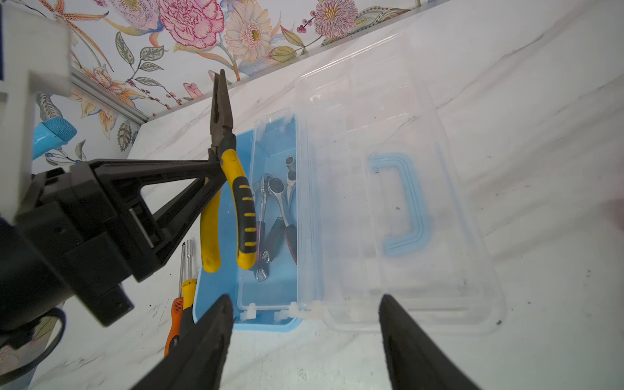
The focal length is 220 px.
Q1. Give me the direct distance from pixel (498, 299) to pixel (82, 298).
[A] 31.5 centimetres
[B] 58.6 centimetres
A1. A

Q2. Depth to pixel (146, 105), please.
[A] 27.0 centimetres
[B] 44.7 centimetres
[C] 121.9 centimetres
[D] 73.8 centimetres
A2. D

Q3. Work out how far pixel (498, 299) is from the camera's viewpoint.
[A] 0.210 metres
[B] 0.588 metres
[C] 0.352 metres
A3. A

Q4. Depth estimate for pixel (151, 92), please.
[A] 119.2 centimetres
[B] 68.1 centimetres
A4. B

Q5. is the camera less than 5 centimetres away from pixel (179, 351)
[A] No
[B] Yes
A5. A

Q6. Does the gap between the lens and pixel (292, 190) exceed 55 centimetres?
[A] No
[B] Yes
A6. A

